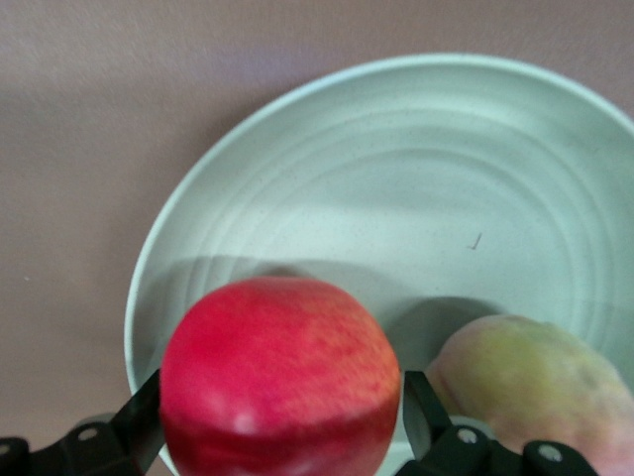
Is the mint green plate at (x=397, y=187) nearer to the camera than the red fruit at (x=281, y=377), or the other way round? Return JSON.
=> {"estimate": "red fruit"}
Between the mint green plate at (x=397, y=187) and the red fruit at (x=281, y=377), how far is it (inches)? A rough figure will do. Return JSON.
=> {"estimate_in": 3}
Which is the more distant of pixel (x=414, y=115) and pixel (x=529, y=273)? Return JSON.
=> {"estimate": "pixel (x=529, y=273)"}
